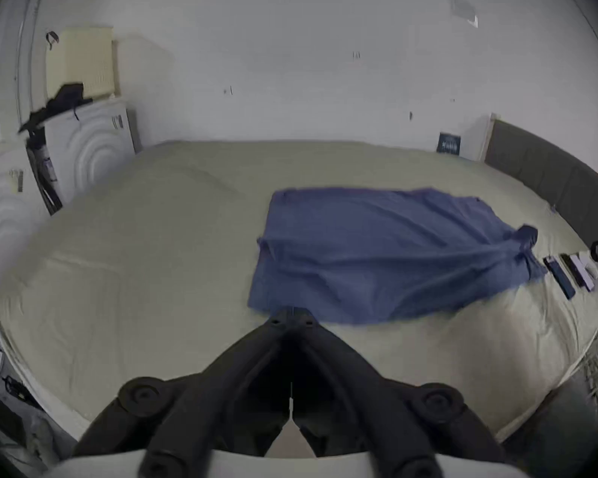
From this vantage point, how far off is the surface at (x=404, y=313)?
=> 10.2 inches
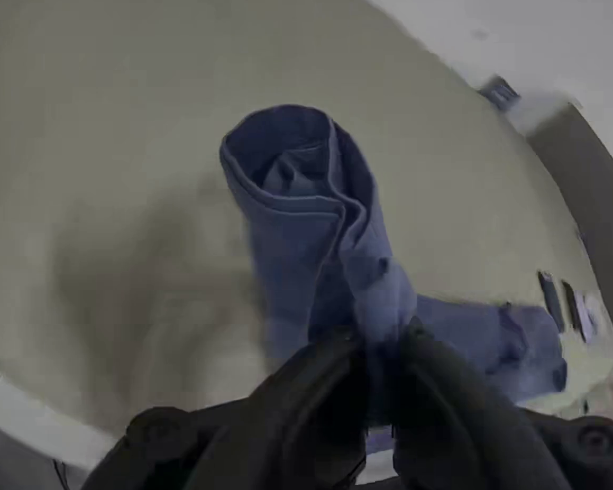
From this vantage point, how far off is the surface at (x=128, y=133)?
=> 9.1 inches
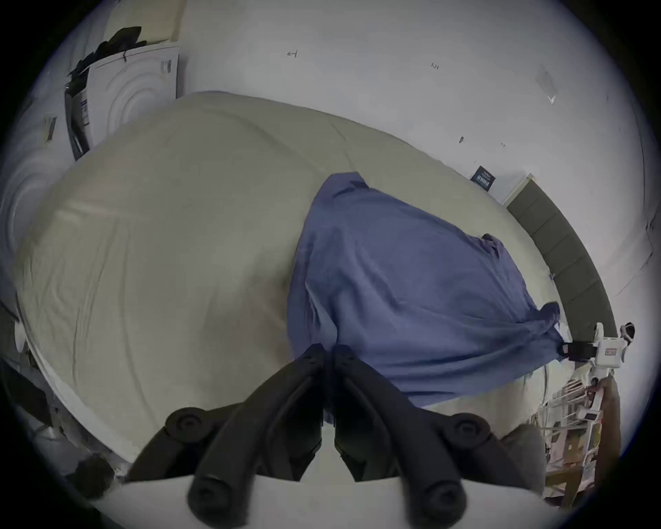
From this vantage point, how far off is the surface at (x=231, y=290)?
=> 6.9 inches
